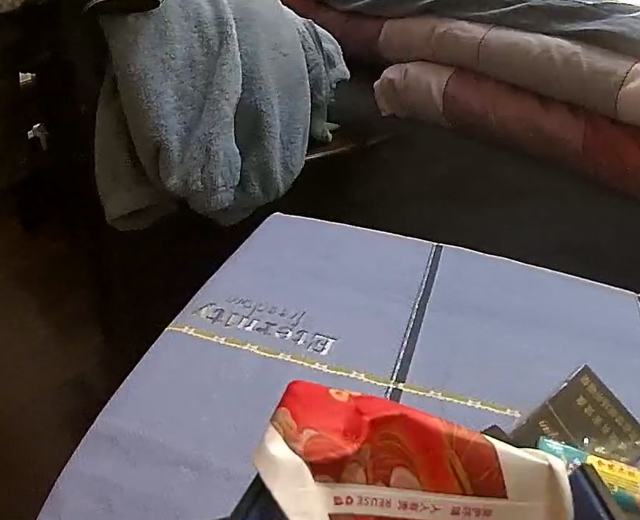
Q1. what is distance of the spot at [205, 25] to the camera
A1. Looks like 0.508 m.

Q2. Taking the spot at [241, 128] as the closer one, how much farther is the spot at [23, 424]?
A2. Estimated 0.221 m.

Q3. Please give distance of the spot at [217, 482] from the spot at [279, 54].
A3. 0.542 m

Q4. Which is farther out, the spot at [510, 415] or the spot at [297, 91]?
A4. Farther: the spot at [297, 91]

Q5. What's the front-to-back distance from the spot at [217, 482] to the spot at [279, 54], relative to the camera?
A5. Roughly 0.404 m.

